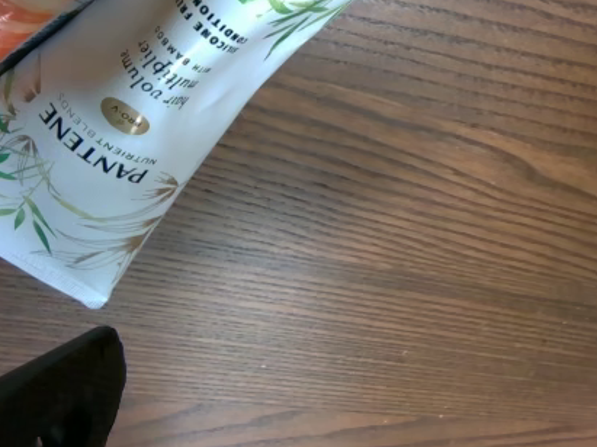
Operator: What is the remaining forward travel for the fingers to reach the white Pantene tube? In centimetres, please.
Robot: 4.9 centimetres.
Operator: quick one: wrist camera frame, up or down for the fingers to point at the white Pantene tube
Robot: Up.
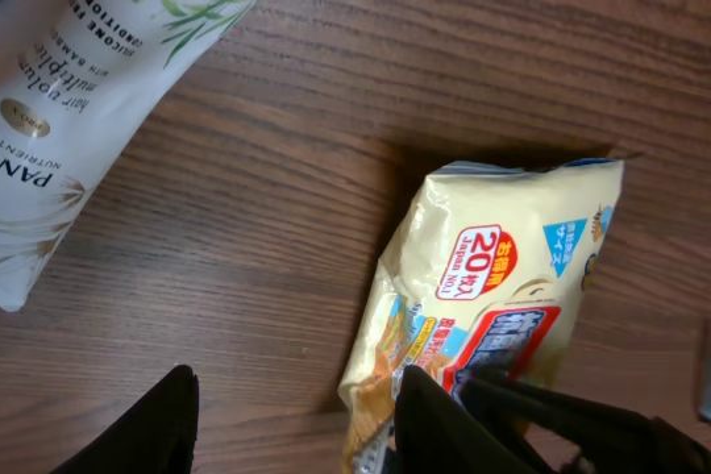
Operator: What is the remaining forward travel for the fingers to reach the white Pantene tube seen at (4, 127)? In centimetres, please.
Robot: 4.5 centimetres.
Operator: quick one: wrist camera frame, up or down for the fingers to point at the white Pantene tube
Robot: Up.
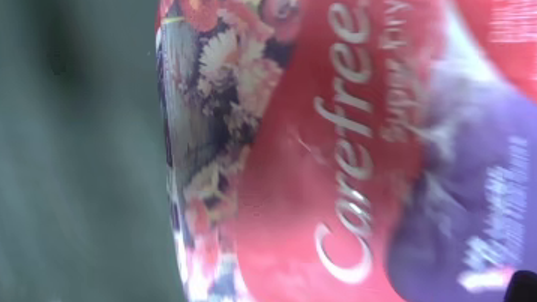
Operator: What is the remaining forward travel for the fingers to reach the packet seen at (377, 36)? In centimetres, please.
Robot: 4.5 centimetres.
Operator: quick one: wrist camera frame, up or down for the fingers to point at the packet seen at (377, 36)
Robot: Up.
